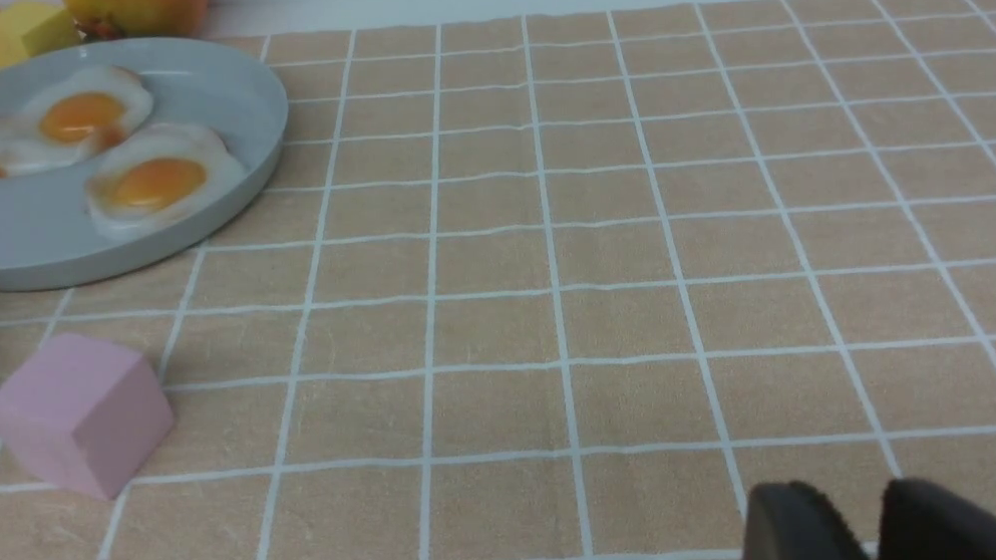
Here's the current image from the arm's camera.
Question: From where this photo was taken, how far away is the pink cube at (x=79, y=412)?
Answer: ~267 millimeters

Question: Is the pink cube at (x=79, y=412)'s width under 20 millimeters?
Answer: no

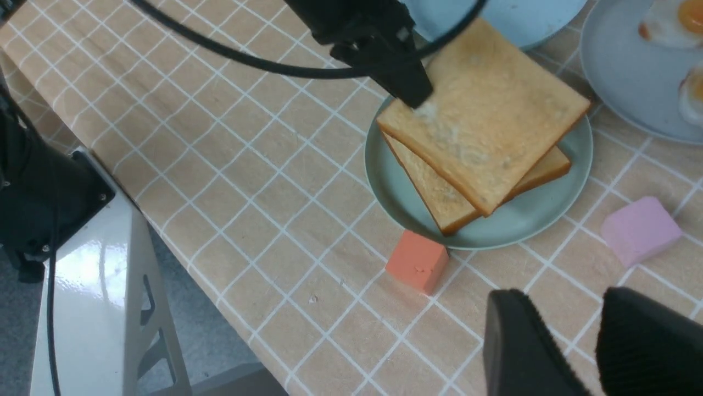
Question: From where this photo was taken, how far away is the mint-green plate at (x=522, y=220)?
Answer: ~402 millimeters

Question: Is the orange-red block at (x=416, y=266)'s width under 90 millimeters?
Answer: yes

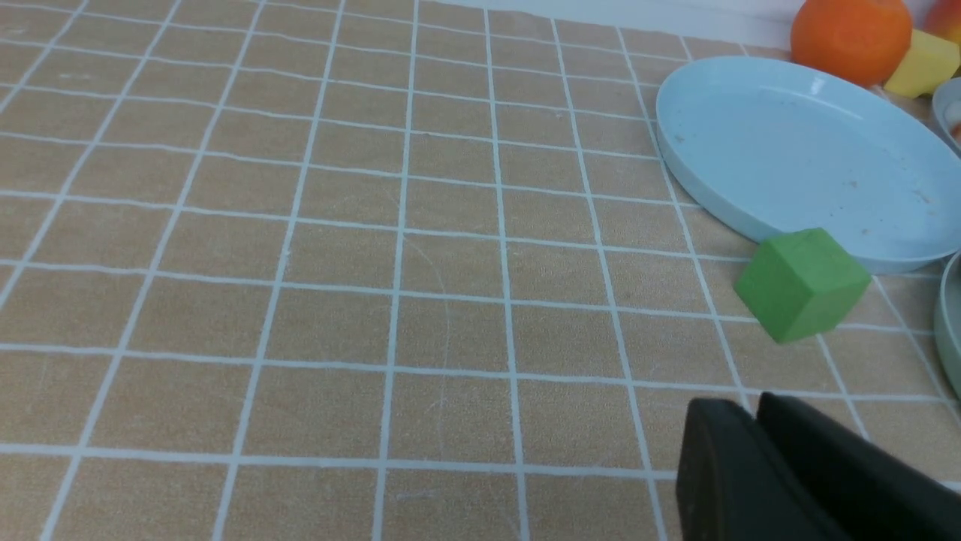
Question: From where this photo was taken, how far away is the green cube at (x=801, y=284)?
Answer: ~284 millimeters

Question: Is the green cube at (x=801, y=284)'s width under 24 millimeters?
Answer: no

